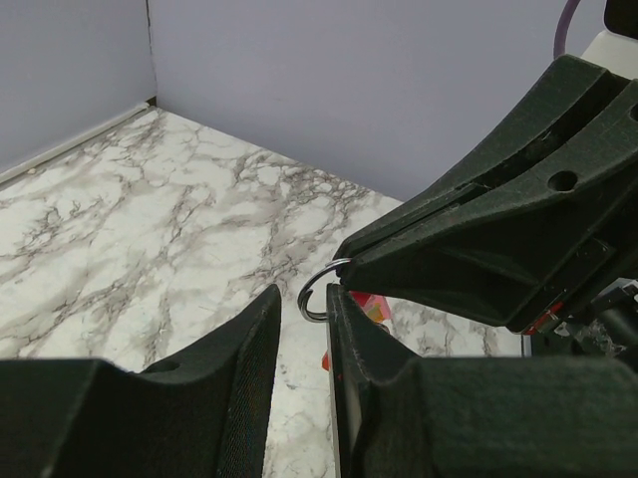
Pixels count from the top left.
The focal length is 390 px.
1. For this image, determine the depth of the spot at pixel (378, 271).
The camera is 13.6 cm from the spot at pixel (378, 271).
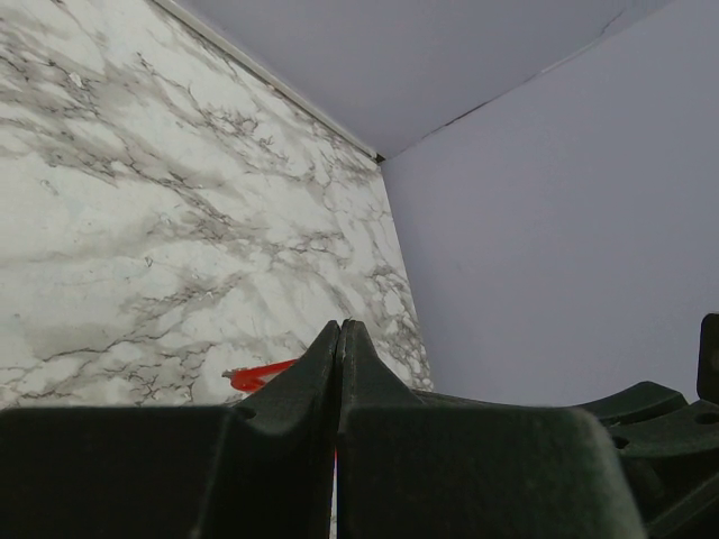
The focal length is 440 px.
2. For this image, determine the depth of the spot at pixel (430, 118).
The camera is 77.6 cm from the spot at pixel (430, 118).
